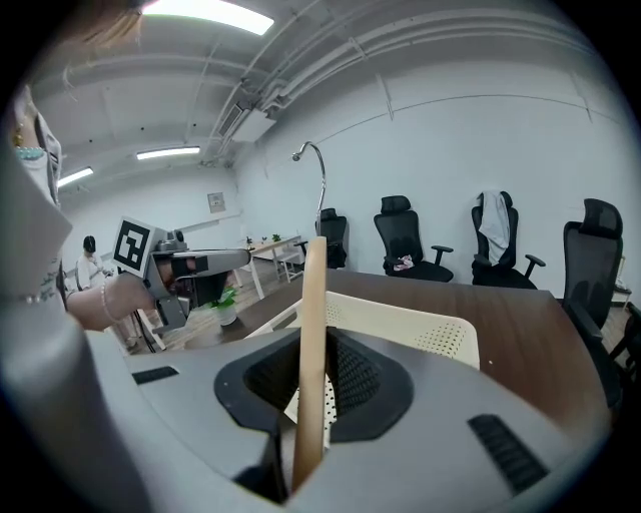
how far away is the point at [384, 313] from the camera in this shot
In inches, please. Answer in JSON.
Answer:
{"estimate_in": 11.7}
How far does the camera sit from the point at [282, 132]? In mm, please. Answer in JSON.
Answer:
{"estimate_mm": 2357}
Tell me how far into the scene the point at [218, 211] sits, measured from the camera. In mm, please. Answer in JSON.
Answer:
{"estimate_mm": 3872}
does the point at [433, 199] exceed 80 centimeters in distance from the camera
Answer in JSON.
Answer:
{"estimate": true}
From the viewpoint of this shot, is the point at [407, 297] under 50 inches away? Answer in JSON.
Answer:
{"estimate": true}
